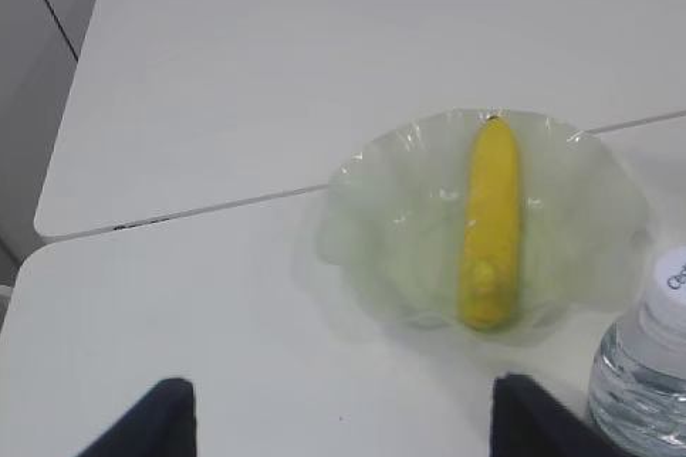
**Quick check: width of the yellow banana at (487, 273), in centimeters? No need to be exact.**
4 centimeters

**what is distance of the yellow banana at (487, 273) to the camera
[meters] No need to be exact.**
0.39 meters

